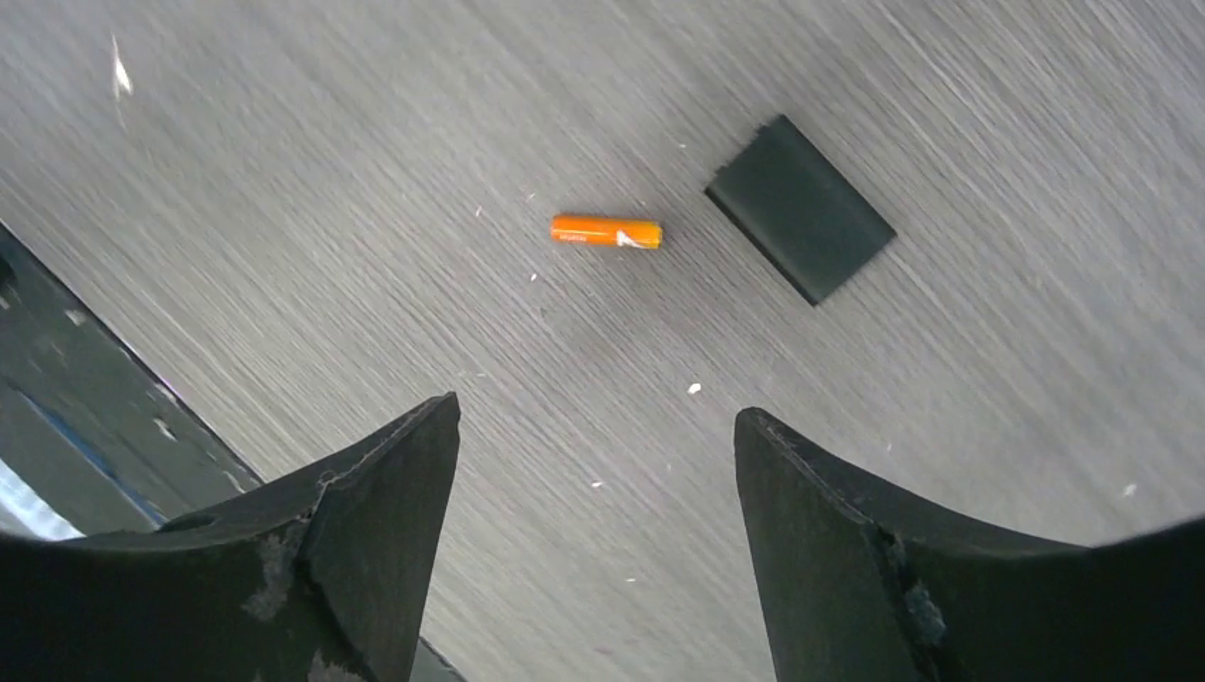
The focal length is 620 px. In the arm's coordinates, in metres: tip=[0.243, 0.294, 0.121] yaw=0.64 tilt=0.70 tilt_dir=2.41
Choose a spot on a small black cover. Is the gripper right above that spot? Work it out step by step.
Small black cover: pixel (800, 209)
Going straight down, the gripper lands at: (641, 333)
Gap right in the image ~ 0.059 m
Gap up in the image ~ 0.049 m
Image right, in the arm's axes = (cos(yaw), sin(yaw)) = (cos(0.64), sin(0.64)) = (0.802, 0.597)
Image up, in the arm's axes = (-sin(yaw), cos(yaw)) = (-0.597, 0.802)
Move = gap right * image right + gap up * image up = 0.059 * (0.802, 0.597) + 0.049 * (-0.597, 0.802) = (0.018, 0.075) m
New position = tip + move = (0.243, 0.294) + (0.018, 0.075) = (0.261, 0.369) m
Length of the move = sqrt(0.018**2 + 0.075**2) = 0.077 m
Lined up (within 0.02 m)? 0.077 >= 0.02, so no
